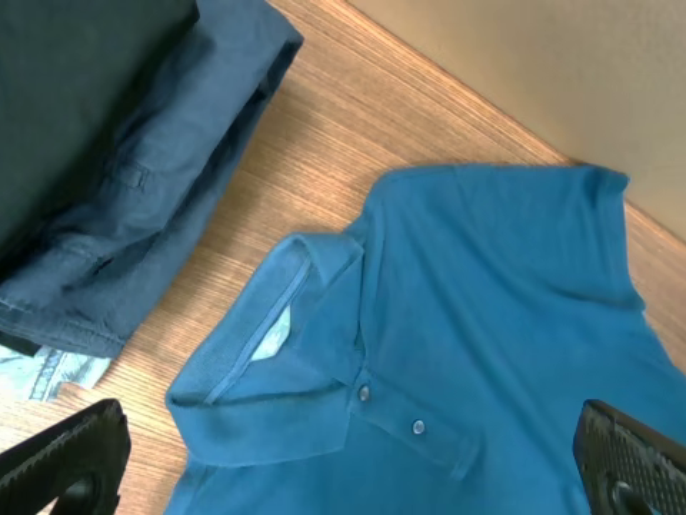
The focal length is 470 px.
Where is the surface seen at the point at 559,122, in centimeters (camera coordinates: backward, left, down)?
(-42.7, -20.3, -12.6)

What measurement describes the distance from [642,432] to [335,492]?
0.342m

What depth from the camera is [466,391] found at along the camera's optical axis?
41.4cm

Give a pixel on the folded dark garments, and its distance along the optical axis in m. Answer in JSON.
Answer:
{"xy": [40, 143], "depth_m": 0.214}

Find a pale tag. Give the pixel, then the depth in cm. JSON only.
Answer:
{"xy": [272, 336], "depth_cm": 36.1}

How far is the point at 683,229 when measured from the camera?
1.640ft

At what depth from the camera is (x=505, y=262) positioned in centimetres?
43.4

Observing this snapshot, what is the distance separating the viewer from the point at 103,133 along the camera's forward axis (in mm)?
233

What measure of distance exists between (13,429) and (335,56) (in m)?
0.369

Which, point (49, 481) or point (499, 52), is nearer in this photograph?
point (49, 481)

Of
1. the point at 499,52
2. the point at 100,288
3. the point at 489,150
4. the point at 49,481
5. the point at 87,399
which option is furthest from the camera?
the point at 489,150

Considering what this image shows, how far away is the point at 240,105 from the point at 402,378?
256mm

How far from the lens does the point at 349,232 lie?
39.1 centimetres

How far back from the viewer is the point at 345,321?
38.1 cm

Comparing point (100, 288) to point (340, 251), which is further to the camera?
point (340, 251)

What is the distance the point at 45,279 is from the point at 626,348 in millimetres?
519

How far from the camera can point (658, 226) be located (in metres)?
0.508

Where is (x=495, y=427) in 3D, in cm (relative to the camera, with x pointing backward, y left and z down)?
(-42.1, -14.0, 15.6)

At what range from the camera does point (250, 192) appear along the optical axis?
0.371 meters
